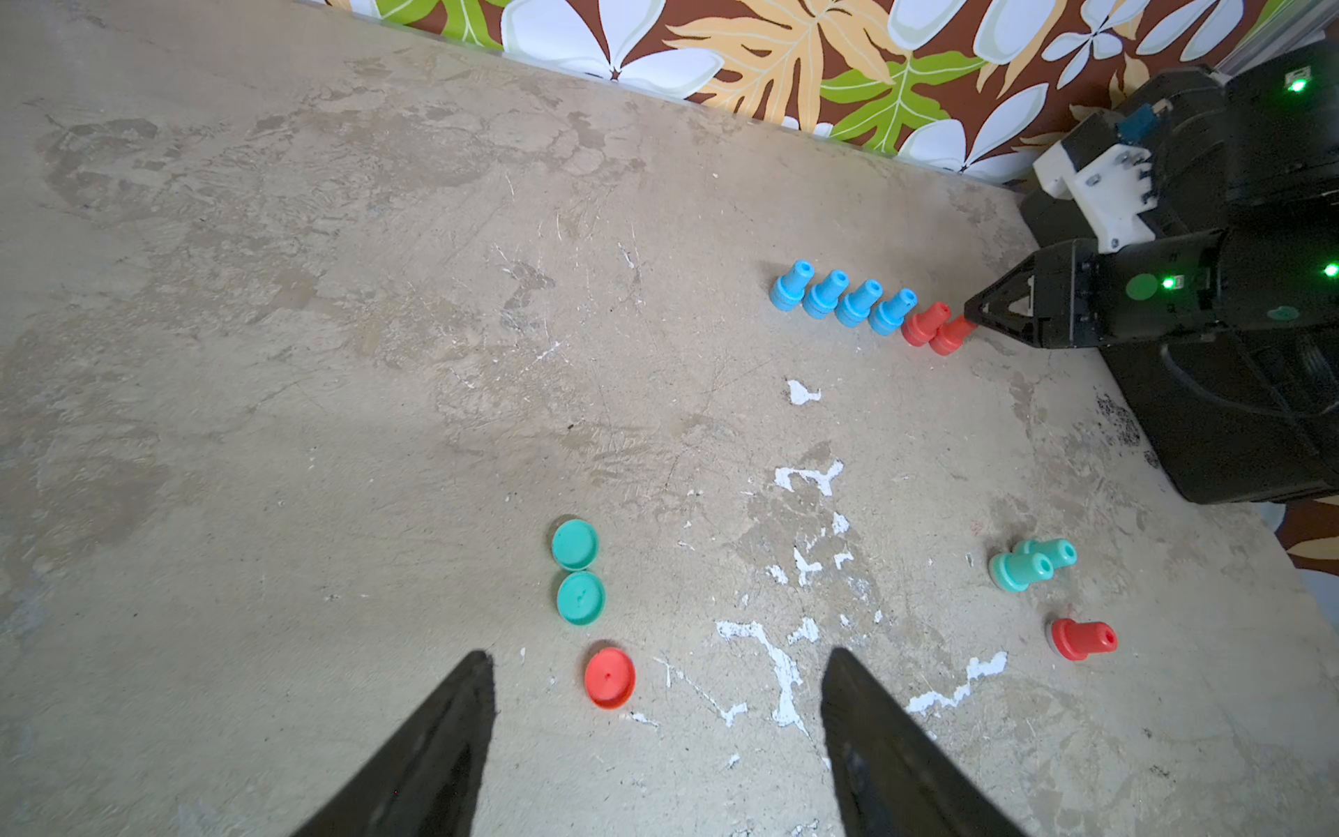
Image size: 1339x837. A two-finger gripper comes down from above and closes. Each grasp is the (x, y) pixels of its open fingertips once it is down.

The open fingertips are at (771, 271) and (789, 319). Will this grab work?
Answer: Yes

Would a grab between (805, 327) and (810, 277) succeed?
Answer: No

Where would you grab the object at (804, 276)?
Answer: [[780, 322], [786, 268]]

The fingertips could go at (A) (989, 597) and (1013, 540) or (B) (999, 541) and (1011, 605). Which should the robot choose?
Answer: B

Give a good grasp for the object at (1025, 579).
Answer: [[981, 529], [1039, 617]]

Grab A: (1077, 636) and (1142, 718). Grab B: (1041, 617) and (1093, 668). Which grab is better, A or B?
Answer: B

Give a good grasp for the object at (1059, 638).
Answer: [[1030, 599], [1107, 679]]

